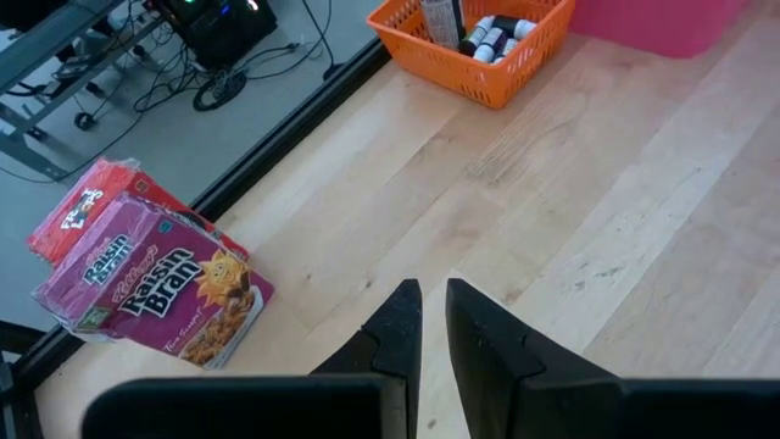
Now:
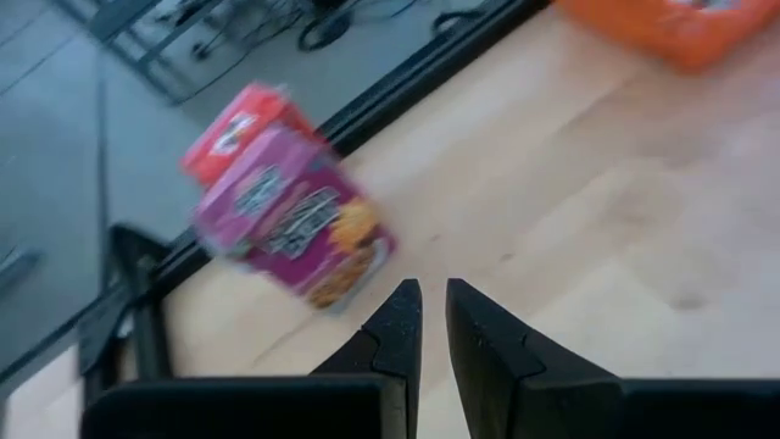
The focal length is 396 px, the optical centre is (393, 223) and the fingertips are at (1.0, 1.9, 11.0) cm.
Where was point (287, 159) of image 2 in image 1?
[134, 226]
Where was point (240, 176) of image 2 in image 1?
[89, 248]
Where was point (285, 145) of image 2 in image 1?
[132, 214]
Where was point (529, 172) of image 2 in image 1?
[383, 205]
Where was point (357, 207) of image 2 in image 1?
[220, 261]
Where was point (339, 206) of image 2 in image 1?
[199, 263]
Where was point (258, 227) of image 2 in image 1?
[110, 294]
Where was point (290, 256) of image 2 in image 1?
[154, 317]
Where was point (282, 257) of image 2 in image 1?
[144, 320]
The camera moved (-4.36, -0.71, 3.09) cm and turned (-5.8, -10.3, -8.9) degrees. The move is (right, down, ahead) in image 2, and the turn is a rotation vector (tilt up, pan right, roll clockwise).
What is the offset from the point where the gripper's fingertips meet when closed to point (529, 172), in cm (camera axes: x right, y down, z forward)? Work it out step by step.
In image 1: (383, 205)
Lens distortion: small
Without the rotation = (383, 205) rotated by (5.8, 10.3, 8.9) degrees = (461, 168)
Parallax in x = 461 - 529 = -68 px
Pixels from centre = 461 - 393 = 68 px
Depth = (focal length * move right - pixels from centre * move ahead) / parallax = (396 * (-4.36) - 68 * 3.09) / (-68) = (-1726.56 - 210.12) / (-68) = -1936.68 / (-68) = 28.5 cm
Right of the camera = (x - centre x) * depth / focal length = (529 - 393) * 28.5 / 396 = 9.8 cm
Down from the camera = (y - centre y) * depth / focal length = (172 - 223) * 28.5 / 396 = -3.7 cm
From the fingertips = (right, down, depth) - fingertips = (9.8, -3.7, 28.5) - (1.0, 1.9, 11.0) = (8.8, -5.6, 17.5) cm
Would closing now pinch that exact spot? no
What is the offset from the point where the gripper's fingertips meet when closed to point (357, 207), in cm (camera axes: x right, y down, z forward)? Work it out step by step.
In image 1: (220, 261)
Lens distortion: small
Without the rotation = (220, 261) rotated by (5.8, 10.3, 8.9) degrees = (299, 200)
Parallax in x = 299 - 357 = -58 px
Pixels from centre = 299 - 393 = -94 px
Depth = (focal length * move right - pixels from centre * move ahead) / parallax = (396 * (-4.36) - (-94) * 3.09) / (-58) = (-1726.56 - (-290.46)) / (-58) = -1436.1 / (-58) = 24.8 cm
Right of the camera = (x - centre x) * depth / focal length = (357 - 393) * 24.8 / 396 = -2.3 cm
Down from the camera = (y - centre y) * depth / focal length = (207 - 223) * 24.8 / 396 = -1.0 cm
From the fingertips = (right, down, depth) - fingertips = (-2.3, -1.0, 24.8) - (1.0, 1.9, 11.0) = (-3.3, -2.9, 13.8) cm
Would closing now pinch that exact spot? no
